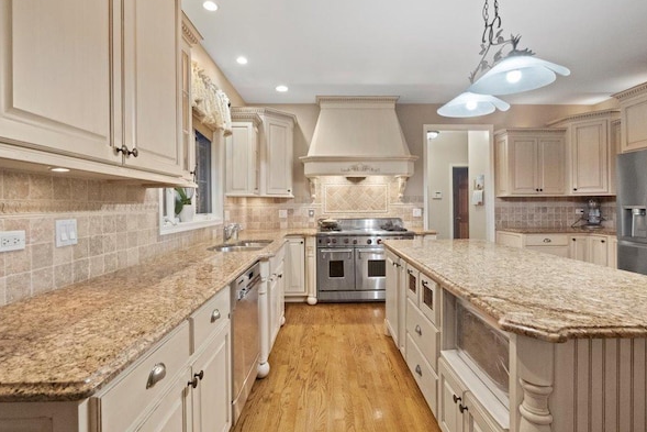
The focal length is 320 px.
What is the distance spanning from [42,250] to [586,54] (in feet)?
15.1

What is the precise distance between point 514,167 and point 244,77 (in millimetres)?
3842

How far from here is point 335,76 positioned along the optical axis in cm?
373

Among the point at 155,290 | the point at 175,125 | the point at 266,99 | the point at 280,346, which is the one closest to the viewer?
the point at 155,290

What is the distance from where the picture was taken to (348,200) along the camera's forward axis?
183 inches

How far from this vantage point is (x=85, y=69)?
1.03 metres

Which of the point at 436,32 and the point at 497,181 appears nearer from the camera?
the point at 436,32

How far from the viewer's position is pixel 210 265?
1839mm

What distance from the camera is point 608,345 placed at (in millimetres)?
884

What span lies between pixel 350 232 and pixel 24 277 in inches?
126

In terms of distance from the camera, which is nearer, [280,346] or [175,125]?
[175,125]

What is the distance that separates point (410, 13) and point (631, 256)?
3.38 metres

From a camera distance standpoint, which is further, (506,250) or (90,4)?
(506,250)

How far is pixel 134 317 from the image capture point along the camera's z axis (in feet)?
3.21

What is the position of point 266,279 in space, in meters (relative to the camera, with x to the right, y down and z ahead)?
(-0.41, 0.46, 2.29)

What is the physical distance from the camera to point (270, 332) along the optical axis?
248 cm

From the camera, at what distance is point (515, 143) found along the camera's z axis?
14.6ft

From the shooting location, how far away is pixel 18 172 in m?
1.18

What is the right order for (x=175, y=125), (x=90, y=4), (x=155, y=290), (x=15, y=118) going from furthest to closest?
(x=175, y=125) → (x=155, y=290) → (x=90, y=4) → (x=15, y=118)

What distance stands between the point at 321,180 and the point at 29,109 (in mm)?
3909

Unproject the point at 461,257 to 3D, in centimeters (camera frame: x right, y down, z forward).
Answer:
(85, 25, 192)

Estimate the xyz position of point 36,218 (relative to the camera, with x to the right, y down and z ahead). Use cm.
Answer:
(-110, 1, 124)

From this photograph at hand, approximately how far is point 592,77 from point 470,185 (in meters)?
2.54
